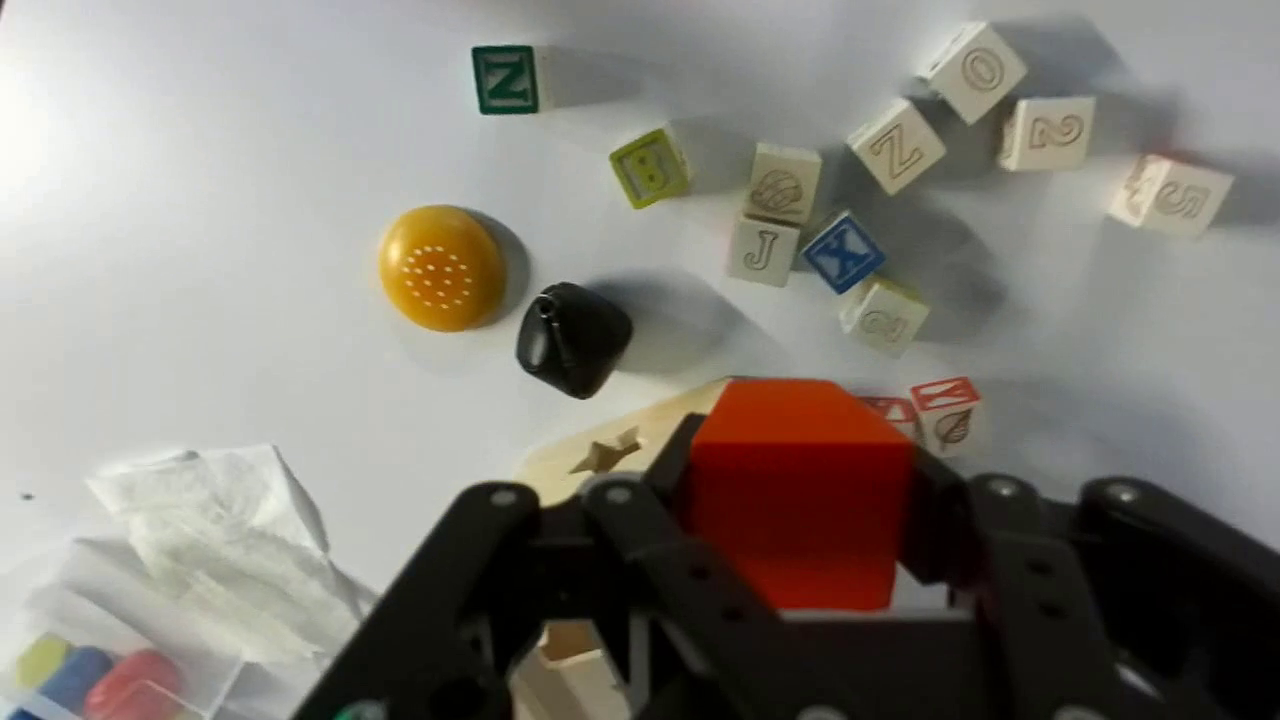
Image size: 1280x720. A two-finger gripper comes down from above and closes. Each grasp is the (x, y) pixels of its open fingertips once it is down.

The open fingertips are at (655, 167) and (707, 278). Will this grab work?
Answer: No

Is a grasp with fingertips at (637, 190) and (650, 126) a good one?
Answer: No

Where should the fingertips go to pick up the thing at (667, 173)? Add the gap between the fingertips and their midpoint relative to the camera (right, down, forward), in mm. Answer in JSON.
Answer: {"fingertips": [[608, 183], [703, 138]], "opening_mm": 53, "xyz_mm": [5, -102, 368]}

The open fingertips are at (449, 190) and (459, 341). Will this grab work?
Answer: Yes

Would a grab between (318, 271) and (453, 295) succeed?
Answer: No

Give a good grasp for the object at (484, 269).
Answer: [[386, 307], [497, 218]]

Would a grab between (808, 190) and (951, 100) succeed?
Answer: No

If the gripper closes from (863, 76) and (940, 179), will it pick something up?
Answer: Yes

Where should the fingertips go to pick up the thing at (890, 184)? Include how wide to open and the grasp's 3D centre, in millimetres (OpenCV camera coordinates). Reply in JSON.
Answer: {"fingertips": [[845, 177], [936, 100]], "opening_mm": 52, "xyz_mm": [116, -107, 350]}

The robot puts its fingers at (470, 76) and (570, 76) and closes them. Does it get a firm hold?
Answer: Yes

